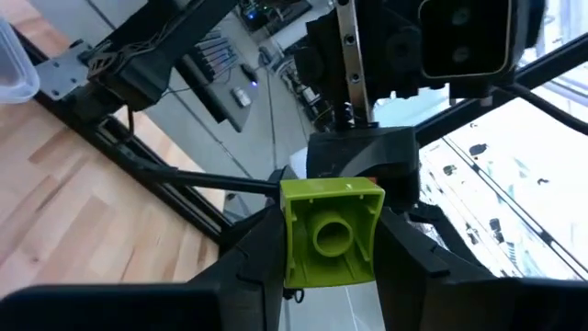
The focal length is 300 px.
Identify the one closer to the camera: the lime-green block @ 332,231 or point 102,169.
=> the lime-green block @ 332,231
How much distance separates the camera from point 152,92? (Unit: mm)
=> approx. 441 mm
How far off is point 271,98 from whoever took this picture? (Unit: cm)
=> approx. 509.4 cm
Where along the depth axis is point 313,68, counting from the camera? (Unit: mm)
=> approx. 178 mm
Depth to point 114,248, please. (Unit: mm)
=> approx. 424 mm
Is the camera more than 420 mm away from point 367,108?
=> nope
